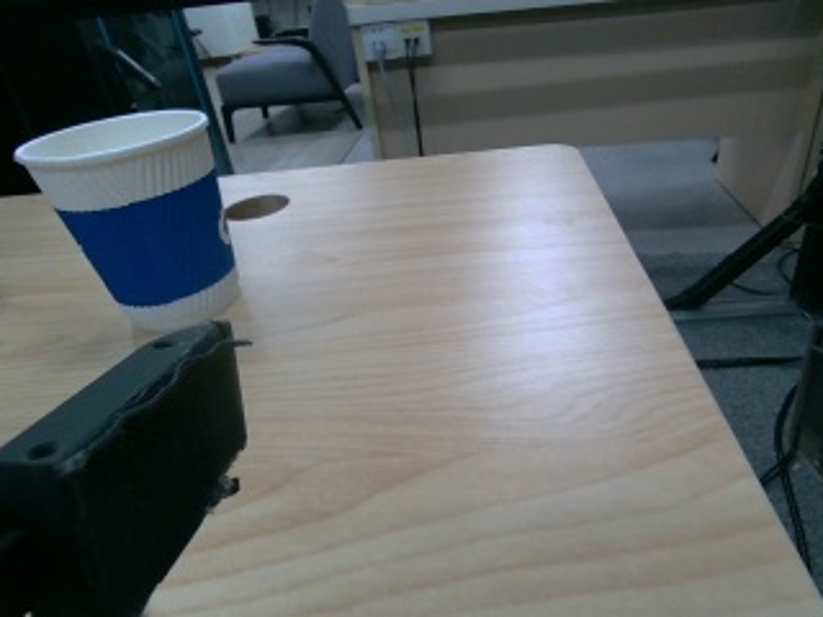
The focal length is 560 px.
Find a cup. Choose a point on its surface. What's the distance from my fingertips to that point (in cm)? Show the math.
Where the fingertips would meet: pixel (513, 340), depth ≈ 11.2 cm
Cup: pixel (137, 214), depth ≈ 24.1 cm
Ahead = object depth − fingertip depth = 24.1 − 11.2 = 12.9 cm
Right of the fingertips ≈ -15.2 cm
Down from the fingertips ≈ -4.7 cm
Distance = √(ahead² + right² + down²) = √(12.9² + (-15.2)² + (-4.7)²) = 20.5 cm
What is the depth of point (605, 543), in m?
0.158
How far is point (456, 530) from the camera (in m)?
0.167
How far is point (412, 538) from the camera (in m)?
0.166
